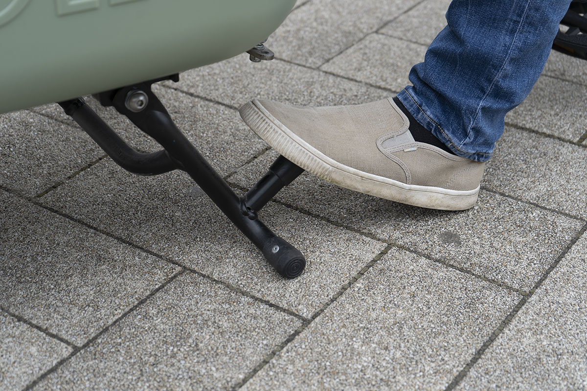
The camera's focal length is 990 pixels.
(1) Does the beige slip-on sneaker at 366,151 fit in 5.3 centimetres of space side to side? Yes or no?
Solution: No
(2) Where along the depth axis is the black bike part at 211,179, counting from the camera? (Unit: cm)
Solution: 106.3 centimetres
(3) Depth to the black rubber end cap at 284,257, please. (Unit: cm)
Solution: 105.1 centimetres
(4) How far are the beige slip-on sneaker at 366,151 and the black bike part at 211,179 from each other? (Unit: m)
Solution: 0.180 metres
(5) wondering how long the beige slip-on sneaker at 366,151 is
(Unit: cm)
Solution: 28.5 centimetres
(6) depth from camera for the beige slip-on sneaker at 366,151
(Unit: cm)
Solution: 111.4 centimetres
